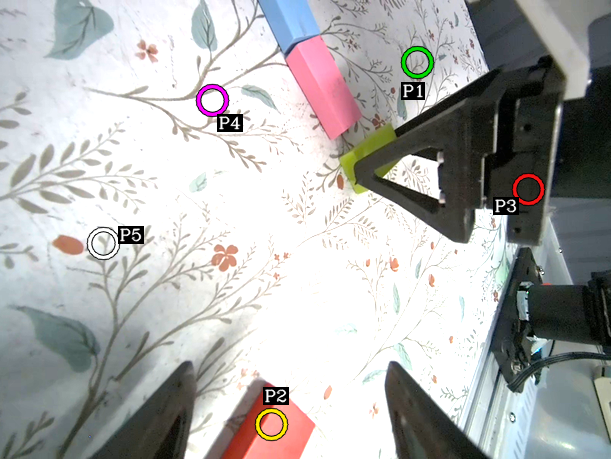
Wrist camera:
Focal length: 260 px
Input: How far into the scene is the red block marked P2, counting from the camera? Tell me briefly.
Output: 4.6 in from the camera.
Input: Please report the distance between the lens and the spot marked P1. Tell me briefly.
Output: It's about 11.9 in away.
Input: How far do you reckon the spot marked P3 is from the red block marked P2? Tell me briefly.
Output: Looks like 6.0 in.
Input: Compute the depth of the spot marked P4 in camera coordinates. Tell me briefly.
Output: Maybe 5.5 in.
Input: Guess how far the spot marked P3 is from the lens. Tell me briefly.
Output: About 4.7 in from the camera.
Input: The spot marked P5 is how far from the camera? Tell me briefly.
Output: Approximately 3.9 in.
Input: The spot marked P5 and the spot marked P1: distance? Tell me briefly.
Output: 13.5 in
